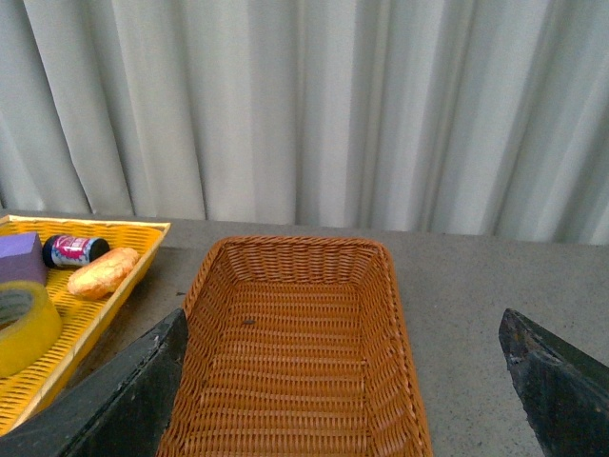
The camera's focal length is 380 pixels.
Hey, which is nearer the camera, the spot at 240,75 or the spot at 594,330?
spot at 594,330
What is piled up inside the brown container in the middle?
Nothing, it's empty.
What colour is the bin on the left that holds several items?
The bin on the left is yellow.
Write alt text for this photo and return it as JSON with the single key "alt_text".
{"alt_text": "An empty brown container on a grey surface, with a bin of assorted items to its left and a curtain behind."}
